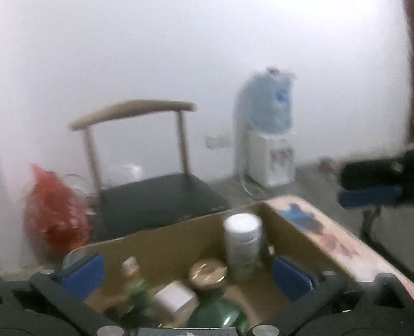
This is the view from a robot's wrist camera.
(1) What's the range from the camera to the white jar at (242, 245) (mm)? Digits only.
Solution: 388
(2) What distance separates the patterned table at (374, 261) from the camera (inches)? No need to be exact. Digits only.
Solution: 17
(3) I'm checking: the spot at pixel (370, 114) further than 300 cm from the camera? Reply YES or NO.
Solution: NO
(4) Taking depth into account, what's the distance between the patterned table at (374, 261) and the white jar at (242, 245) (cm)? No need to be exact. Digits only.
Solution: 28
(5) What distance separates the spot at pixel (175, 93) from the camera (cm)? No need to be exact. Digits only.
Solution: 169
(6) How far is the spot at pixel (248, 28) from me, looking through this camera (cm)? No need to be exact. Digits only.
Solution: 166
